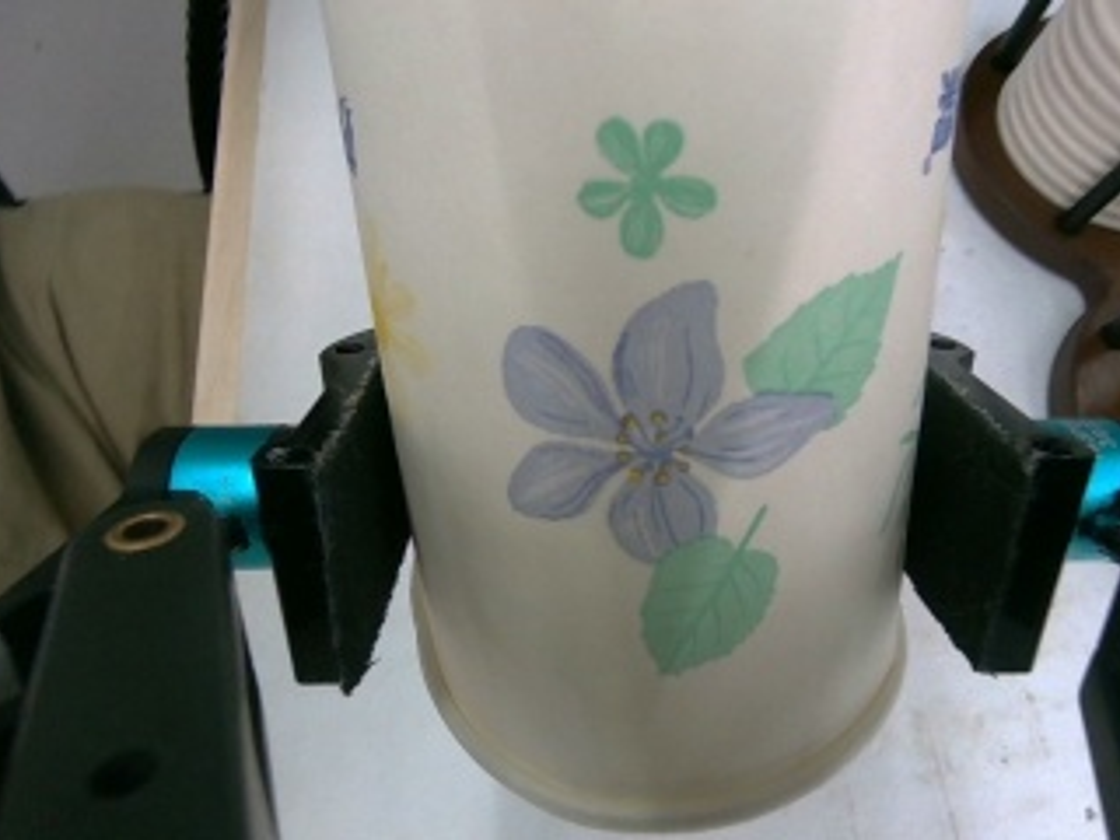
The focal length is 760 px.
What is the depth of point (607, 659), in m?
0.08
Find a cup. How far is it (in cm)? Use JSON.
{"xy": [659, 264], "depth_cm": 6.3}
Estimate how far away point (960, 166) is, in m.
0.24
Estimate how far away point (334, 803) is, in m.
0.17
